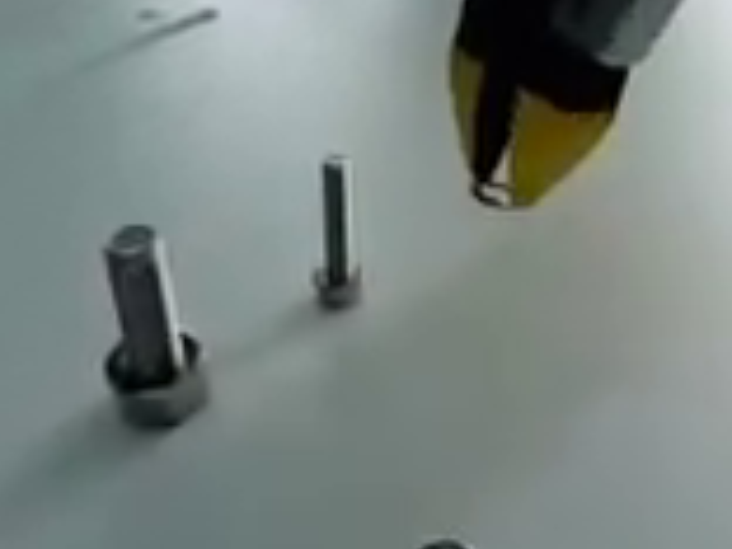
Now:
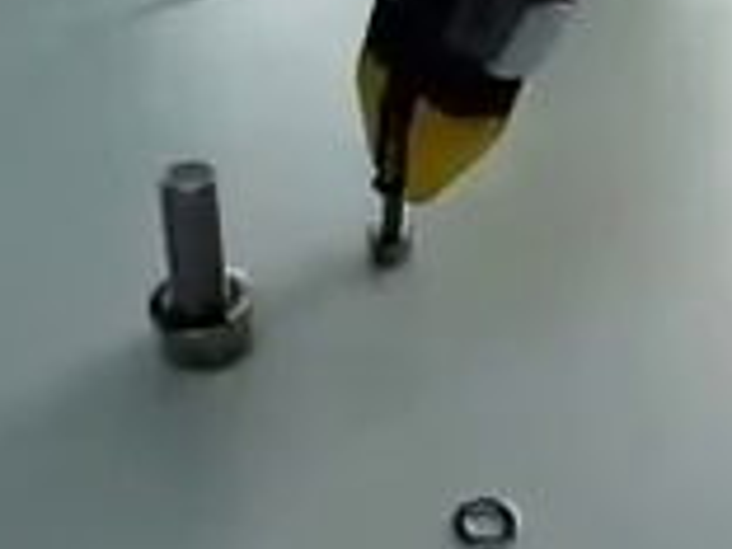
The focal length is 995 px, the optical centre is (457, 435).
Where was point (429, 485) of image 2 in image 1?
[388, 531]
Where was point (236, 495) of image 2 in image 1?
out of view
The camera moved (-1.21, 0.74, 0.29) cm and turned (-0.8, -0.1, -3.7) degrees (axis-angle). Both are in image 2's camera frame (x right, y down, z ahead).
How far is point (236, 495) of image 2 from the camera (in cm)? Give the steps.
Match in image 1: out of view, so can't triangulate
Depth by eye ≈ 28.5 cm
